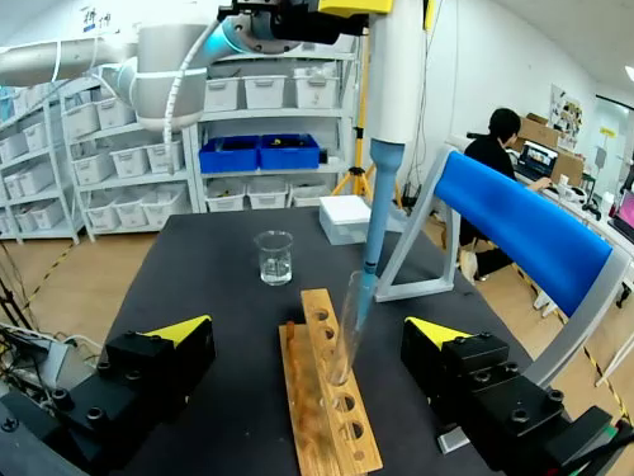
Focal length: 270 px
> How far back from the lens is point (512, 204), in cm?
22.0 cm
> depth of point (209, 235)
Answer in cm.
62.6 cm
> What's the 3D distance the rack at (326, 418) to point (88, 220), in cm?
259.2 cm
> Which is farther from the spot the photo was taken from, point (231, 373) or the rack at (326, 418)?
Point (231, 373)
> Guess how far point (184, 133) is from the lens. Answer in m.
1.600 m
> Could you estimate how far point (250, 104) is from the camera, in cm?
161.9 cm
